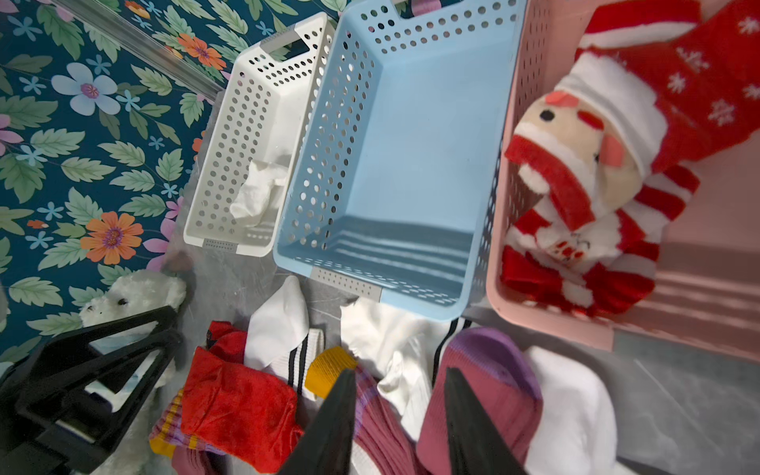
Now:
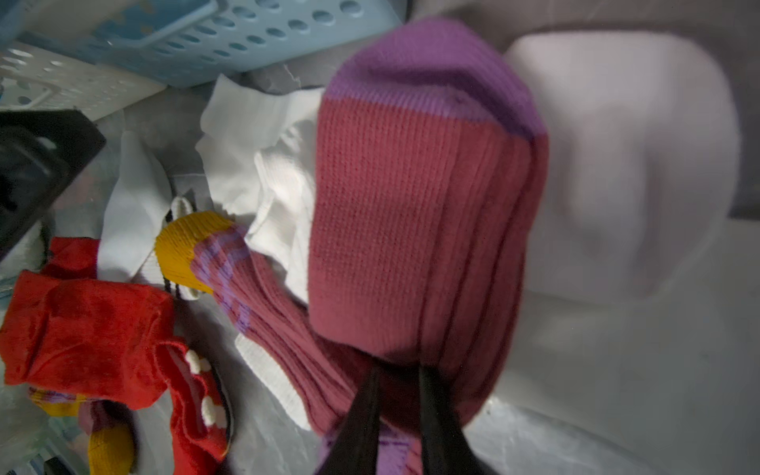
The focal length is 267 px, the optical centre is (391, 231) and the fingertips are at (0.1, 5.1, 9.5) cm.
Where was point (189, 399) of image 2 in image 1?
out of view
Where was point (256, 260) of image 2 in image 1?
[382, 401]
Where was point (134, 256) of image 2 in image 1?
[271, 353]
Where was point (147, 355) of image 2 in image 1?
[282, 436]
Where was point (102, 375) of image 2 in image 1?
[238, 439]
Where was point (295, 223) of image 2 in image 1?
[411, 392]
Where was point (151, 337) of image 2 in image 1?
[286, 423]
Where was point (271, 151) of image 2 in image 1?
[406, 353]
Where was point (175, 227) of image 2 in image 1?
[324, 359]
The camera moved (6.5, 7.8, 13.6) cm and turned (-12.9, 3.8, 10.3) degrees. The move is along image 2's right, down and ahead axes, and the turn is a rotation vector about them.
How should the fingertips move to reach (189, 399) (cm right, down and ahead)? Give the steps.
Match in image 1: out of view, so can't triangulate
Depth: about 17.3 cm
Right of the camera: about -13.2 cm
Down from the camera: about 10.3 cm
Offset = (right, down, depth) - fingertips = (-13.2, 10.3, 17.3) - (0.1, 5.1, 9.5) = (-13.3, 5.2, 7.8) cm
Between the fingers? no
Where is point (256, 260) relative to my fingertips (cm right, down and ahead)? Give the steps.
Match in image 1: (382, 401)
Lens distortion: small
Without the rotation = (382, 401) rotated by (12.9, -3.8, -10.3) degrees = (388, 327)
Shift in x = 388 - 256 = 132 px
Pixels from centre = 388 - 391 = -3 px
Depth = (focal length * move right - pixels from centre * move ahead) / shift = (267 * 6.5 - (-3) * 13.6) / 132 = (1735.5 - (-40.8)) / 132 = 1776.3 / 132 = 13.5 cm
Right of the camera = (x - centre x) * depth / focal length = (256 - 391) * 13.5 / 267 = -6.8 cm
Down from the camera = (y - centre y) * depth / focal length = (260 - 231) * 13.5 / 267 = 1.5 cm
Offset = (right, down, depth) - fingertips = (-6.8, 1.5, 13.5) - (0.1, 5.1, 9.5) = (-6.9, -3.6, 4.0) cm
Between the fingers? no
